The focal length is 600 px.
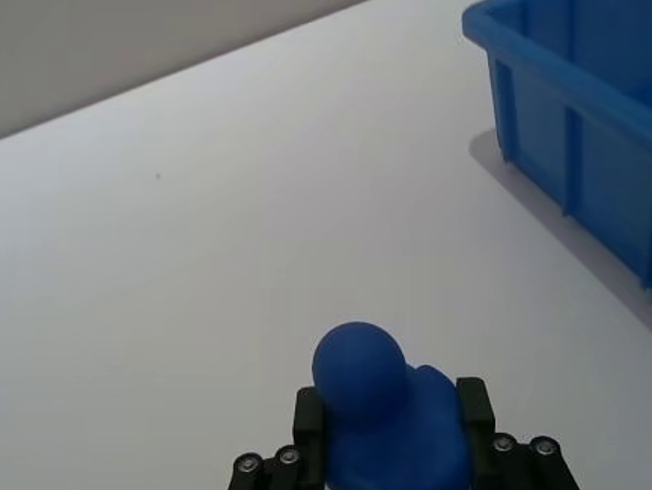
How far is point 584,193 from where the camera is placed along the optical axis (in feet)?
0.722

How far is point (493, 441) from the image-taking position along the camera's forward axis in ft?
0.497

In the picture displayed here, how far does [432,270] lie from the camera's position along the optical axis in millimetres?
240

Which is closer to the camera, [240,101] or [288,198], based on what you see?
[288,198]

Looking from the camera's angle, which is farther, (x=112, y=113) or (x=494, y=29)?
(x=112, y=113)

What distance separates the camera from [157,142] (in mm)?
343

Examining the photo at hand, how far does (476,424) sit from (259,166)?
191 mm

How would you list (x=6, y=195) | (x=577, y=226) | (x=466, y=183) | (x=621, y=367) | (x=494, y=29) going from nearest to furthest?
(x=621, y=367)
(x=494, y=29)
(x=577, y=226)
(x=466, y=183)
(x=6, y=195)

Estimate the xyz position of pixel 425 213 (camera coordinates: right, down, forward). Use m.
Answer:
(0.045, -0.014, 0.264)

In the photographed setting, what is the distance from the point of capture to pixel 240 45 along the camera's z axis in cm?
44.0

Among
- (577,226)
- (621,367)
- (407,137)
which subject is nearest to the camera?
(621,367)

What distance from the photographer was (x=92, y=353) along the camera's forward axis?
24.8 cm

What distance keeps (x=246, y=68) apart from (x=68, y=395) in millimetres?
233

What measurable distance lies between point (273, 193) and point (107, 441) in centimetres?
13.0

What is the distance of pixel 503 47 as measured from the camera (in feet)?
0.681

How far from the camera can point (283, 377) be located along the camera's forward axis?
22.2cm

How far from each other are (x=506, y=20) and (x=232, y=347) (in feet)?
0.557

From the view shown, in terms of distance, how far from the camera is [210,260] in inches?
10.60

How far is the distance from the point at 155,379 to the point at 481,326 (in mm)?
124

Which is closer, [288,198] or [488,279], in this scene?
[488,279]

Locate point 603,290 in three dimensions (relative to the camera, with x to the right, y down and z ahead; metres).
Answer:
(0.101, 0.016, 0.211)

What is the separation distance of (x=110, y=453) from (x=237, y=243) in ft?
0.325

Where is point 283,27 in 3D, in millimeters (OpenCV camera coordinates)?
(-32, -165, 443)
